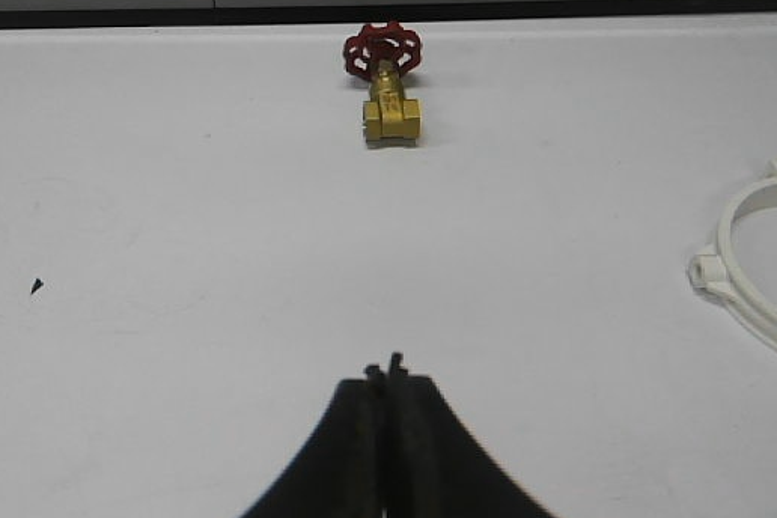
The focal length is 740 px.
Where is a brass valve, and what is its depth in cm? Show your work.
Location: (381, 53)
Edges: (381, 26), (386, 138)
Apparent size = √((386 - 381)² + (138 - 26)²) = 112 px
Physical size ≈ 7.3 cm
Distance from the camera = focal length · physical size / apparent size = 740 · 7.3 / 112 = 48.2 cm
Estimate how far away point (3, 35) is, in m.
0.52
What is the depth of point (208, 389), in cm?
35.4
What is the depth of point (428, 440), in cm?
9.8
